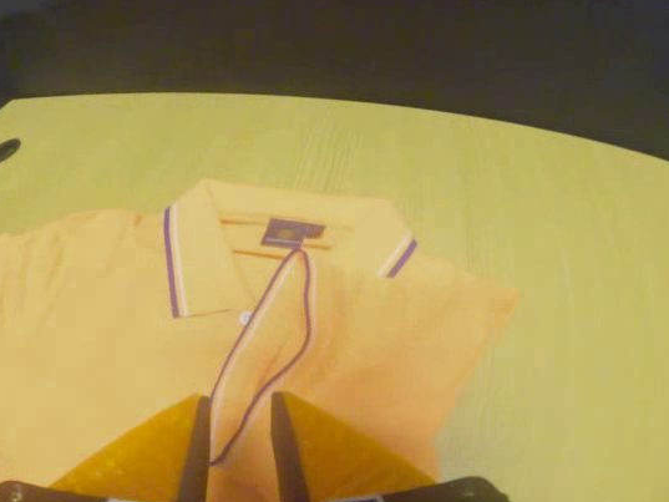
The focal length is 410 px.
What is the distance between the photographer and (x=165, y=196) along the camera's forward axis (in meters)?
0.302

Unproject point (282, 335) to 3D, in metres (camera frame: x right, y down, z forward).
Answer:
(-0.027, 0.053, 0.216)

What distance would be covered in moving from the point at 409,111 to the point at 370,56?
0.263ft

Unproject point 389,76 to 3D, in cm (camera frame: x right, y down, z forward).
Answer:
(6.8, -20.8, 39.2)

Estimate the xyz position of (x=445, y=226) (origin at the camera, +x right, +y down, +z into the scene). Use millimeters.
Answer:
(86, -20, 299)

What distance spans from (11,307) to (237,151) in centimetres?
24.7

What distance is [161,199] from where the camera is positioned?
29.9 cm

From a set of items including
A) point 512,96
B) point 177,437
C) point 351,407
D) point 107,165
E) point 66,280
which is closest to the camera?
point 177,437

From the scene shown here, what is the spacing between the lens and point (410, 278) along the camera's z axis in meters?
0.255

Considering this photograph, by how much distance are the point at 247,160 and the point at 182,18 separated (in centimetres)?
21.2

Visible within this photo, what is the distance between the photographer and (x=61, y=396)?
0.175m

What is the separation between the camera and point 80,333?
0.669ft

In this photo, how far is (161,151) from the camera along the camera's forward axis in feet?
1.133

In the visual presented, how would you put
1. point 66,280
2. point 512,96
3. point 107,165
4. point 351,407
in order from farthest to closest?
point 512,96 → point 107,165 → point 66,280 → point 351,407

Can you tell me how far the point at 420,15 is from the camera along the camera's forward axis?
1.066ft

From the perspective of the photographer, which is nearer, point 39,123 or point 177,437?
point 177,437

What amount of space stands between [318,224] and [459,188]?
0.438 feet

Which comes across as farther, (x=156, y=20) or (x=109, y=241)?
(x=156, y=20)

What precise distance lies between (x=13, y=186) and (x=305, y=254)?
0.314m

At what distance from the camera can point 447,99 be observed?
1.326 ft

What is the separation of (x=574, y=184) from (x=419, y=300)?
0.799ft

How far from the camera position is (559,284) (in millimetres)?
264
